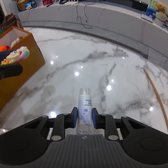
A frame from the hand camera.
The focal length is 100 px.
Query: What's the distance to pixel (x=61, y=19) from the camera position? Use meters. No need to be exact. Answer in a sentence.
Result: In this image, the depth of pixel (x=61, y=19) is roughly 1.26 meters.
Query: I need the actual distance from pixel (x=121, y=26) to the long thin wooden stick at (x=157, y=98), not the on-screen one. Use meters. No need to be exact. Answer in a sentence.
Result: As the crow flies, pixel (x=121, y=26) to the long thin wooden stick at (x=157, y=98) is 1.06 meters.
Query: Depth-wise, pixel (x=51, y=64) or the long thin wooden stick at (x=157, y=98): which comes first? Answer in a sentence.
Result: Of the long thin wooden stick at (x=157, y=98) and pixel (x=51, y=64), the one nearer the lens is the long thin wooden stick at (x=157, y=98).
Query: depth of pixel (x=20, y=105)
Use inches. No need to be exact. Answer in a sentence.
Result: The estimated depth of pixel (x=20, y=105) from the camera is 9 inches.
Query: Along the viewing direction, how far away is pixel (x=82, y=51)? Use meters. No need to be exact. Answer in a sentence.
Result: From the viewpoint of this photo, pixel (x=82, y=51) is 0.30 meters away.
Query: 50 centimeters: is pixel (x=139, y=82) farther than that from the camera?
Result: no
